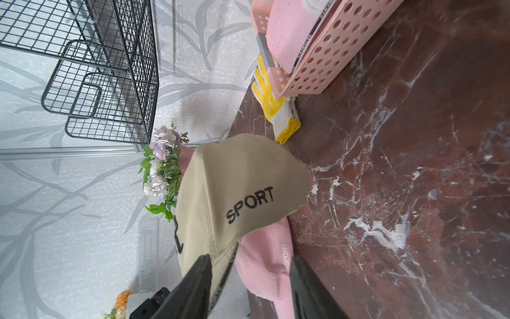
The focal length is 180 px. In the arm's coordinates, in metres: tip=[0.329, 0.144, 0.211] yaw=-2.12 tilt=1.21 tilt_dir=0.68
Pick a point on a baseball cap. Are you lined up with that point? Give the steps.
Baseball cap: pixel (245, 182)
Going straight down, the gripper lands at: (450, 206)
Offset right in the image ~ -0.040 m
Offset up in the image ~ 0.029 m
Image right, in the arm's axes = (cos(yaw), sin(yaw)) = (cos(-2.12), sin(-2.12)) = (-0.522, -0.853)
Image up, in the arm's axes = (-sin(yaw), cos(yaw)) = (0.853, -0.522)
Move = offset right * image right + offset up * image up = -0.040 * (-0.522, -0.853) + 0.029 * (0.853, -0.522) = (0.046, 0.019) m
Goal = tip + move = (0.329, 0.144) + (0.046, 0.019) = (0.375, 0.163) m
Length of the move = sqrt(0.046**2 + 0.019**2) = 0.050 m
Lined up (within 0.02 m)? 0.050 >= 0.02, so no
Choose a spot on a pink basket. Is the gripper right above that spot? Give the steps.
Pink basket: pixel (358, 17)
Going straight down, the gripper lands at: (450, 206)
Offset right in the image ~ -0.073 m
Offset up in the image ~ 0.178 m
Image right, in the arm's axes = (cos(yaw), sin(yaw)) = (cos(-2.12), sin(-2.12)) = (-0.522, -0.853)
Image up, in the arm's axes = (-sin(yaw), cos(yaw)) = (0.853, -0.522)
Move = offset right * image right + offset up * image up = -0.073 * (-0.522, -0.853) + 0.178 * (0.853, -0.522) = (0.190, -0.031) m
Goal = tip + move = (0.329, 0.144) + (0.190, -0.031) = (0.519, 0.113) m
Length of the move = sqrt(0.190**2 + (-0.031)**2) = 0.193 m
Lined up (within 0.02 m)? 0.193 >= 0.02, so no
